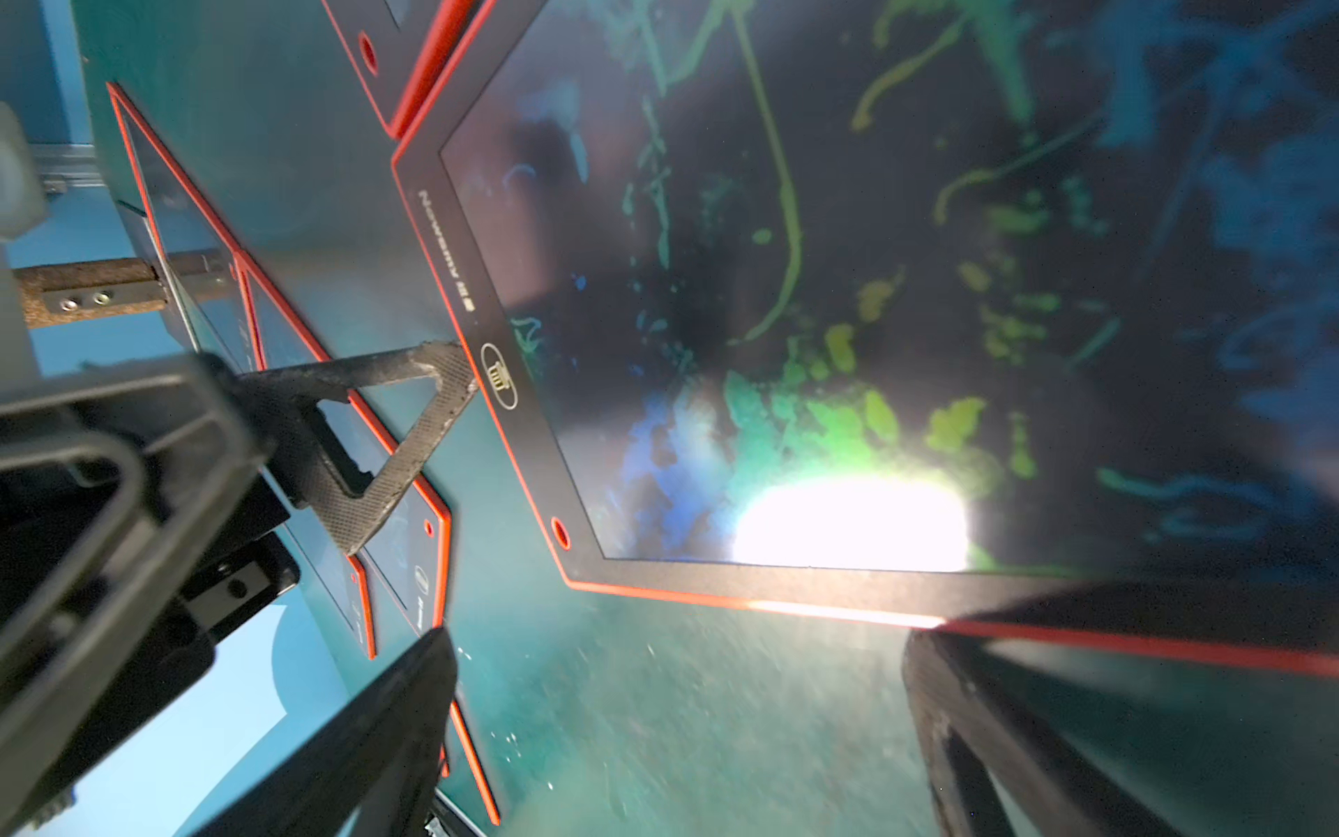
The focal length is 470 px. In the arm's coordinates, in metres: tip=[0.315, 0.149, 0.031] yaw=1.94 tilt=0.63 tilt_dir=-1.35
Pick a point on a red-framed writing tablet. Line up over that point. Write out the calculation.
Red-framed writing tablet: pixel (869, 290)
Spot straight below the gripper: (749, 592)
Offset right in the picture ≈ 0.018 m
Offset up in the picture ≈ 0.069 m
Picture right, in the arm's axes = (cos(yaw), sin(yaw)) = (cos(1.94), sin(1.94)) = (-0.361, 0.933)
Picture up, in the arm's axes = (-sin(yaw), cos(yaw)) = (-0.933, -0.361)
Move = offset right × picture right + offset up × picture up = 0.018 × (-0.361, 0.933) + 0.069 × (-0.933, -0.361) = (-0.071, -0.008) m
Goal = tip + move = (0.315, 0.149) + (-0.071, -0.008) = (0.244, 0.141) m
Length of the move = √((-0.071)² + (-0.008)²) = 0.071 m
Lined up already (within 0.02 m)? 0.071 ≥ 0.02, so no
